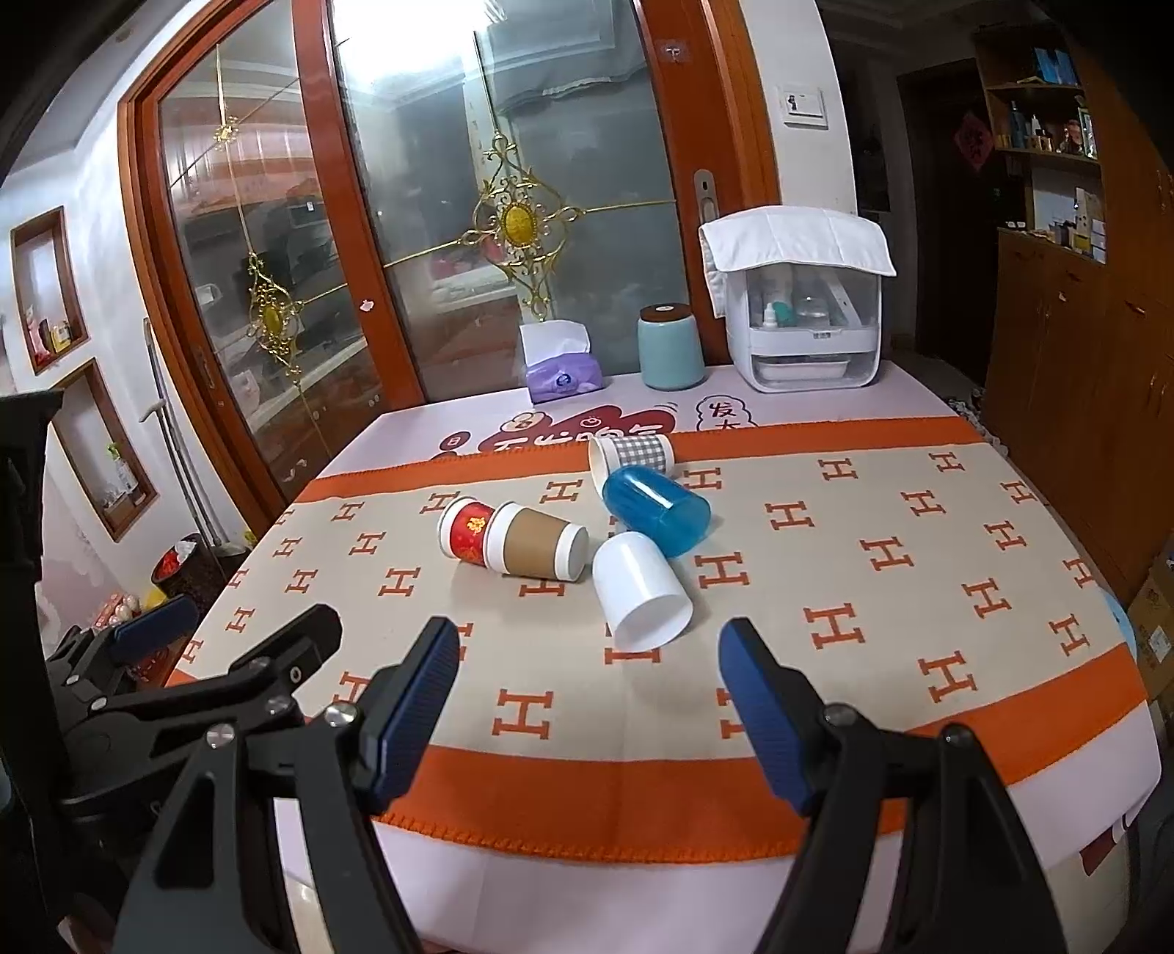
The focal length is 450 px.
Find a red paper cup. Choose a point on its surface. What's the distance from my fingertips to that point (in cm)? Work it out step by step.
Where the fingertips would meet: at (593, 628), depth ≈ 12.9 cm
Red paper cup: at (462, 525), depth ≈ 43.6 cm
Ahead = object depth - fingertip depth = 43.6 - 12.9 = 30.7 cm
Right of the fingertips ≈ -12.8 cm
Down from the fingertips ≈ -1.7 cm
Straight-line distance = √(ahead² + right² + down²) = √(30.7² + (-12.8)² + (-1.7)²) = 33.3 cm
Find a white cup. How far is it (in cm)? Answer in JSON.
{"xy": [646, 604], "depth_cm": 32.0}
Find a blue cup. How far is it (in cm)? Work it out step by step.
Pixel: (646, 501)
Edge pixels: (613, 472), (700, 540)
Apparent size = √((700 - 613)² + (540 - 472)²) = 110 px
Actual size ≈ 11.3 cm
Depth = focal length · actual size / apparent size = 450 · 11.3 / 110 = 46.2 cm
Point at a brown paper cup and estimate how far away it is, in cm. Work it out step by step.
Pixel: (536, 544)
Edge pixels: (526, 576), (547, 514)
Apparent size = √((547 - 526)² + (576 - 514)²) = 65 px
Actual size ≈ 6.2 cm
Depth = focal length · actual size / apparent size = 450 · 6.2 / 65 = 42.9 cm
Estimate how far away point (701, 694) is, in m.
0.309
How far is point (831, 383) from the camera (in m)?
0.652
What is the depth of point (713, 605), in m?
0.375
